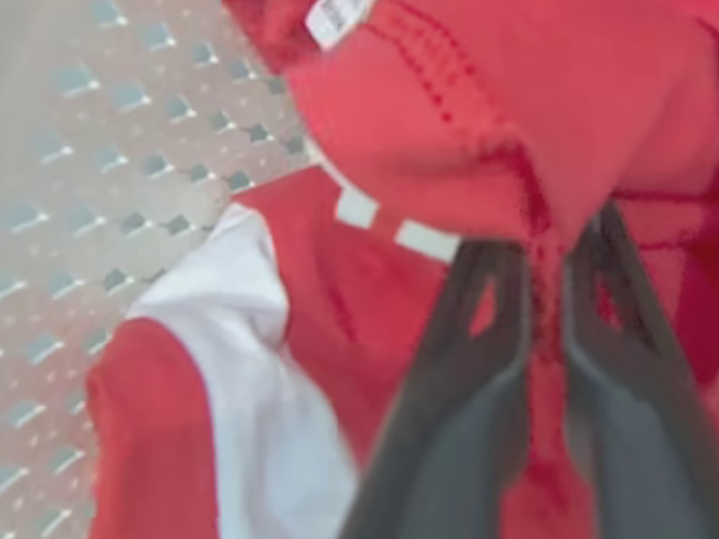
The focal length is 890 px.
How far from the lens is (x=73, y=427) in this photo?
0.21 metres

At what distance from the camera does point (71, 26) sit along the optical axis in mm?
176

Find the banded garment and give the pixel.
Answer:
(226, 438)

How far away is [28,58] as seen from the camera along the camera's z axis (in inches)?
6.74

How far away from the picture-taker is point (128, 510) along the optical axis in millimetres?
196

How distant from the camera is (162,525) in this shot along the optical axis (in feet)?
0.62

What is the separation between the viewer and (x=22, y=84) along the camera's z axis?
172 mm

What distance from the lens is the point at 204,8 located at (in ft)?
0.66
